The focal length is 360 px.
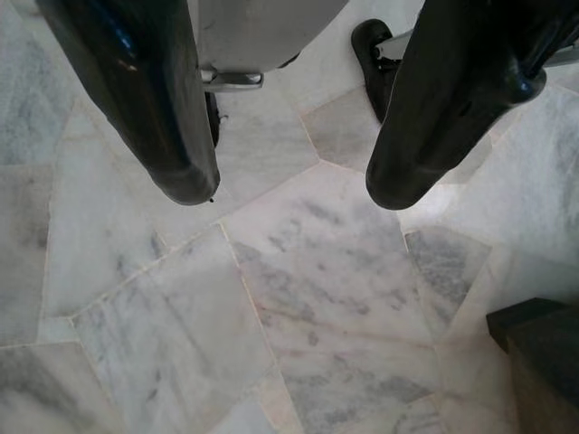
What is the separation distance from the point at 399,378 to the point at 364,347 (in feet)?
0.355

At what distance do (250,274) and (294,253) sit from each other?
0.090 meters

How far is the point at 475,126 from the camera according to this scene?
0.063 metres

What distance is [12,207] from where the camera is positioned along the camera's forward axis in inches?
23.37

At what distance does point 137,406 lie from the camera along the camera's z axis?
67.7 cm

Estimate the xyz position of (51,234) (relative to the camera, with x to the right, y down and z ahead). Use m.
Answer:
(-0.416, 0.032, 0.608)

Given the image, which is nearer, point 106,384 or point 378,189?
point 378,189

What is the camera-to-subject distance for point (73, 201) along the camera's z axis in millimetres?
604

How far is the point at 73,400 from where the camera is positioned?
0.661 metres

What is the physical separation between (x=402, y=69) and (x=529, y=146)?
74.6 centimetres

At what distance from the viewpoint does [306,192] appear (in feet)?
2.106

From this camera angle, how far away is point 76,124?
58.4cm

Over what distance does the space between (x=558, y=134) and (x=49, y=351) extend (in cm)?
104.2

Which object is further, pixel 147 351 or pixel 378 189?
pixel 147 351

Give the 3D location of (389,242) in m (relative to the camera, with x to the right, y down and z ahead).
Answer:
(0.186, 0.051, 0.675)

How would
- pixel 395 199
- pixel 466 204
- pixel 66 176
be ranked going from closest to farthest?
pixel 395 199
pixel 66 176
pixel 466 204

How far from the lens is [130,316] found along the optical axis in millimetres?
647

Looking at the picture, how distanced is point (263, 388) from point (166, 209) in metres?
0.394

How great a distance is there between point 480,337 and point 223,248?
0.564m

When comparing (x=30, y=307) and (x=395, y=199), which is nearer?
(x=395, y=199)

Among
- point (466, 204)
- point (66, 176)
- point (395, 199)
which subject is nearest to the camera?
point (395, 199)

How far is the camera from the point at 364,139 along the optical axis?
63.6 centimetres

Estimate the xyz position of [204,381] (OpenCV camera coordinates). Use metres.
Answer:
(-0.167, 0.318, 0.681)
